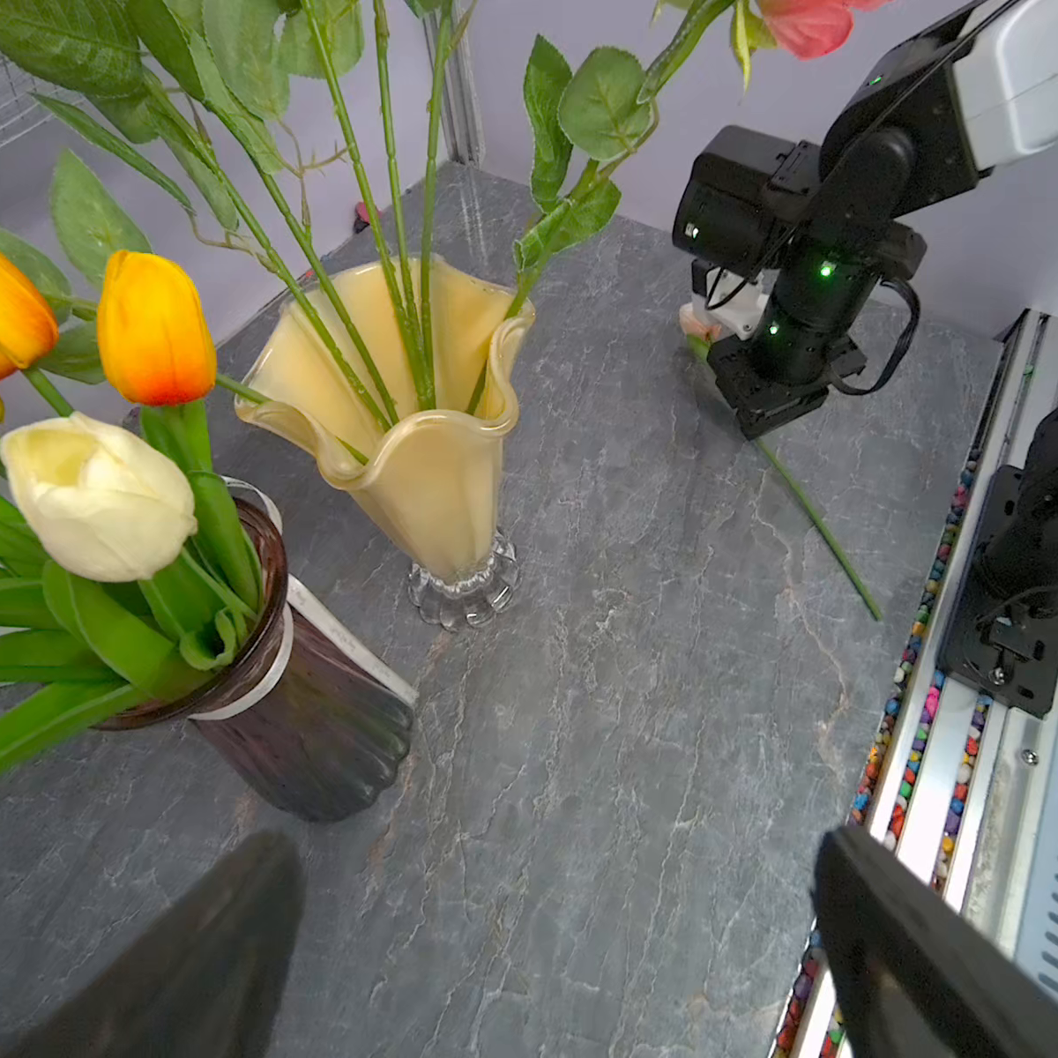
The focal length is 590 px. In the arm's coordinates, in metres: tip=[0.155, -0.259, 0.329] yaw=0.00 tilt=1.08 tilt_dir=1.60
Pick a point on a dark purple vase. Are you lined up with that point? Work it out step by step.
Dark purple vase: at (314, 732)
Going straight down, the gripper lands at: (575, 936)
Gap right in the image ≈ -0.131 m
Gap up in the image ≈ 0.080 m
Image right, in the arm's axes = (cos(yaw), sin(yaw)) = (cos(0.00), sin(0.00)) = (1.000, 0.000)
Image up, in the arm's axes = (-sin(yaw), cos(yaw)) = (0.000, 1.000)
Move = gap right × image right + gap up × image up = -0.131 × (1.000, 0.000) + 0.080 × (0.000, 1.000) = (-0.131, 0.080) m
New position = tip + move = (0.155, -0.259) + (-0.131, 0.080) = (0.024, -0.179) m
Distance to move = √((-0.131)² + 0.080²) = 0.153 m
Lined up (within 0.02 m)? 0.153 ≥ 0.02, so no
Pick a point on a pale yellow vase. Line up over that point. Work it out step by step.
Pale yellow vase: at (434, 496)
Going straight down, the gripper lands at: (575, 936)
Gap right in the image ≈ -0.065 m
Gap up in the image ≈ 0.176 m
Image right, in the arm's axes = (cos(yaw), sin(yaw)) = (cos(0.00), sin(0.00)) = (1.000, 0.000)
Image up, in the arm's axes = (-sin(yaw), cos(yaw)) = (0.000, 1.000)
Move = gap right × image right + gap up × image up = -0.065 × (1.000, 0.000) + 0.176 × (0.000, 1.000) = (-0.065, 0.176) m
New position = tip + move = (0.155, -0.259) + (-0.065, 0.176) = (0.090, -0.083) m
Distance to move = √((-0.065)² + 0.176²) = 0.188 m
Lined up before the move (within 0.02 m)? 0.188 ≥ 0.02, so no
